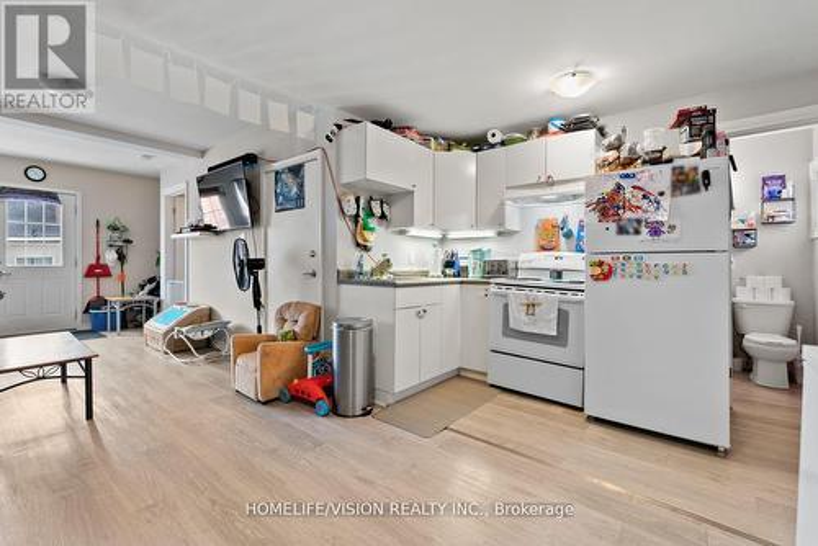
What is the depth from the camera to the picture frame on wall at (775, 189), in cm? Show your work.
Edges: (760, 188), (792, 188)
True size across the line of sight ≈ 31.8 cm
Size in pixels = 792 - 760 = 32 px
Focal length ≈ 350 px
Depth = focal length × true size / size in pixels = 350 × 31.8 / 32 = 347.8 cm
